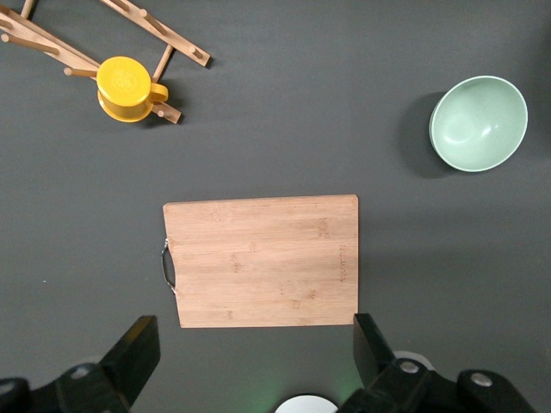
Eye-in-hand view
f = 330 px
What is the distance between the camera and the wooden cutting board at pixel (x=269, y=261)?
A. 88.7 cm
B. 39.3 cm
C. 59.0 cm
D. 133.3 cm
C
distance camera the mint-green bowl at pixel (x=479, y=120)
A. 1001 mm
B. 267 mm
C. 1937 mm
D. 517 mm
D
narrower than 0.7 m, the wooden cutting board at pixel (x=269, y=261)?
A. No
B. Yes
B
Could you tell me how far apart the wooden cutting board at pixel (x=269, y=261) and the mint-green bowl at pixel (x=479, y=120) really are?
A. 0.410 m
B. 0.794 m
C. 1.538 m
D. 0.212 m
A
